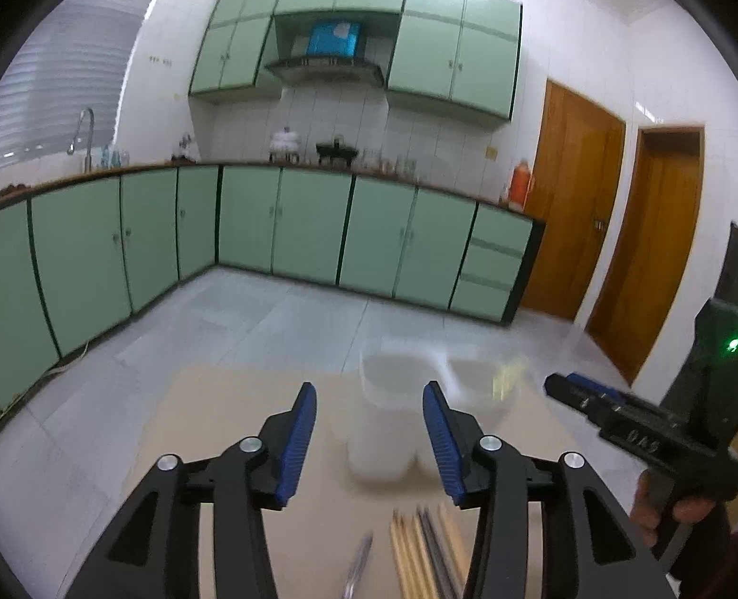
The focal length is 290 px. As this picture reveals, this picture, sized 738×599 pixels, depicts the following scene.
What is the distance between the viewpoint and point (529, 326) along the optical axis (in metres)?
1.978

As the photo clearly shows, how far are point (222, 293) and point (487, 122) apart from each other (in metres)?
2.045

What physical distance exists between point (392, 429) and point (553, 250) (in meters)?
2.449

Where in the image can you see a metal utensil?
[356,568]

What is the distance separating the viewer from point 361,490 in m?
0.240

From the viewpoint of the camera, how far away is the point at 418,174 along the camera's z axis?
2.013 meters

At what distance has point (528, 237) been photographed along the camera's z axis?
5.125 feet

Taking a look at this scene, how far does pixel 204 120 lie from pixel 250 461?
2.745m

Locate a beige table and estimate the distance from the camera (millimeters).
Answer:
(235, 417), 289 millimeters

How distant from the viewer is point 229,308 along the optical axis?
1.477 metres

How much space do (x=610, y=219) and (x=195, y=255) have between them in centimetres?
327.6

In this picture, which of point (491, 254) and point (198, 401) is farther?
point (491, 254)

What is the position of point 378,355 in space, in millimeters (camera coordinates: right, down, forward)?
(9, 50, 257)

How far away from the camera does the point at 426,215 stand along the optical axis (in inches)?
63.75

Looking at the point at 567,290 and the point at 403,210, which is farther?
the point at 567,290

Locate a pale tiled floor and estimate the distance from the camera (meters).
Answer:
(228, 323), 1.339 meters

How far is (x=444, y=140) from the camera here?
1.880 m

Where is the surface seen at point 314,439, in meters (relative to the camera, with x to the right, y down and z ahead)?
(-0.060, 0.153, 0.289)

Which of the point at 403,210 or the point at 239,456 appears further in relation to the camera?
the point at 403,210

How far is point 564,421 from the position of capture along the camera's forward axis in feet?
3.492
